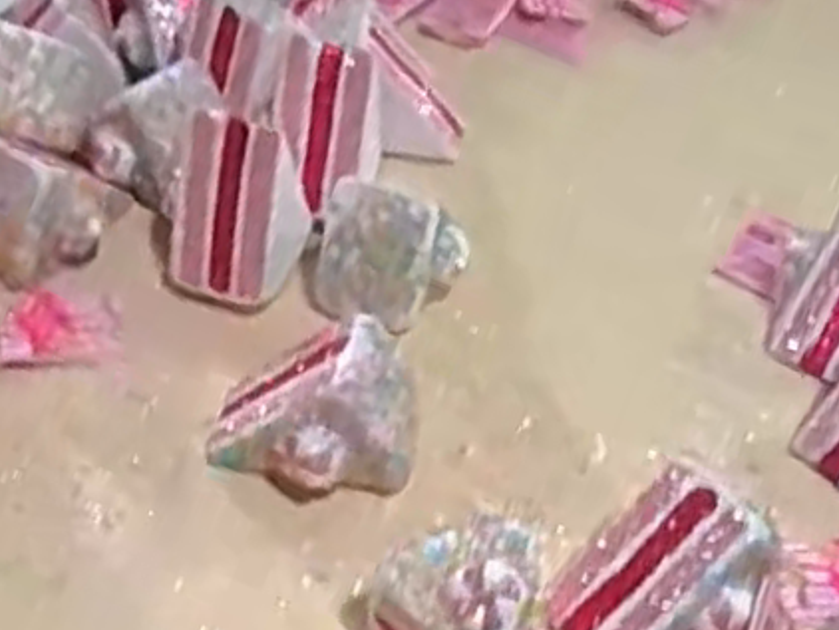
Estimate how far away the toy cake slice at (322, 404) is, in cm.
53.7
